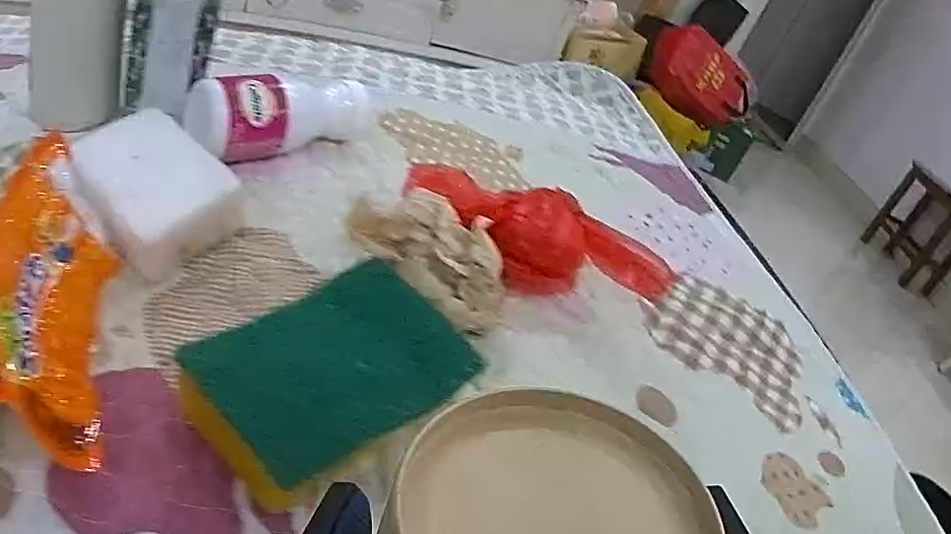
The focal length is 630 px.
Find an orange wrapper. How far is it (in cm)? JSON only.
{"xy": [23, 328], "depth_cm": 16.5}
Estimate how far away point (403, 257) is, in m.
0.265
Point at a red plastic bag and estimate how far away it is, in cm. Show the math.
Position in the image: (543, 236)
Opposite edges: (527, 294), (549, 188)
Apparent span = sqrt((549 - 527)**2 + (294 - 188)**2) = 108 px
True span ~ 5.5 cm
Distance from the camera = focal length * true span / apparent span = 630 * 5.5 / 108 = 32.1 cm
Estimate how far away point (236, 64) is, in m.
0.406
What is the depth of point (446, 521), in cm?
9.0
